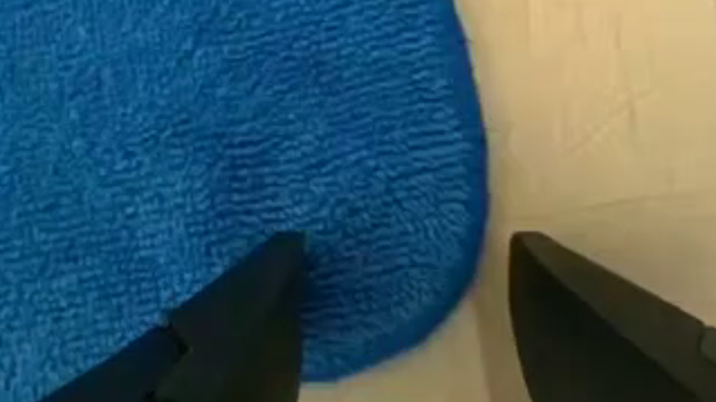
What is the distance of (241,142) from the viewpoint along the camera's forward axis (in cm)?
10.5

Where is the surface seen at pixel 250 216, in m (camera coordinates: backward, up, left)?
(-0.104, -0.002, 0.015)

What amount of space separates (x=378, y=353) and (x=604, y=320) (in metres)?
0.036

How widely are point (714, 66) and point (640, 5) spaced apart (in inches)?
0.53

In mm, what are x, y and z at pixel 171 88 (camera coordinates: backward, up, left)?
(-105, 16, 27)

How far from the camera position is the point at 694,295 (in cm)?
10.2

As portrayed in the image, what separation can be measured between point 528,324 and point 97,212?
6.2 centimetres

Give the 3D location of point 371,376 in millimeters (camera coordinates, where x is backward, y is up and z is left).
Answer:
(-103, -24, -2)

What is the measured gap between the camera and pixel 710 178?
0.102 m

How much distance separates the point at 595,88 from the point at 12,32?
86 mm

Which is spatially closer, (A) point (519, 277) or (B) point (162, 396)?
(B) point (162, 396)

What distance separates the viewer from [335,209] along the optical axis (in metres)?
0.104

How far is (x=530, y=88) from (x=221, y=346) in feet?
0.191

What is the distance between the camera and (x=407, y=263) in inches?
4.05

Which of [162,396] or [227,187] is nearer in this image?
[162,396]

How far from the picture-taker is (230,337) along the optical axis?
73 millimetres

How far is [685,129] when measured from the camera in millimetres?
102

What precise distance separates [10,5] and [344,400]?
0.250 feet

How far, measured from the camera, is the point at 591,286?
0.086 metres

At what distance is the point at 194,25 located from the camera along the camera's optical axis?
105 mm

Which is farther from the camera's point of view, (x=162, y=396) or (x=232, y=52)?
(x=232, y=52)
